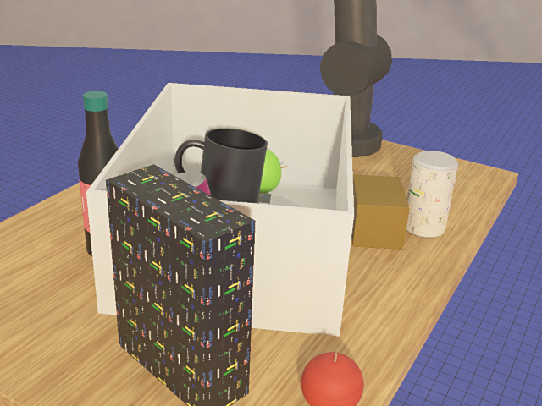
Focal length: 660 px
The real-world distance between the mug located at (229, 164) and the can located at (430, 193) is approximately 31.7 centimeters.
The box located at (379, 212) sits 96.2 centimeters from the camera.
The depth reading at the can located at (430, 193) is 98.3 centimeters.
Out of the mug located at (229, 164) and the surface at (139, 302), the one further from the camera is the mug located at (229, 164).
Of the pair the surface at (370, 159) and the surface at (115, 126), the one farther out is the surface at (115, 126).
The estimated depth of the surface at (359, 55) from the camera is 119.0 centimeters.
